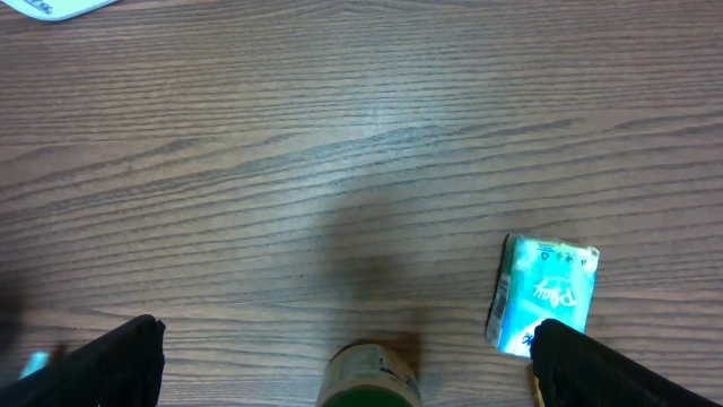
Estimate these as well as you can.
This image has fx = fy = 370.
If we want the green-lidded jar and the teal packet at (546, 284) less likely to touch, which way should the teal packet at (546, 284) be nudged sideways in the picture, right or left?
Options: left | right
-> right
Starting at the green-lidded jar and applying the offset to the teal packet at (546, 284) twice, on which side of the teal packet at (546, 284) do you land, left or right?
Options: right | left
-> right
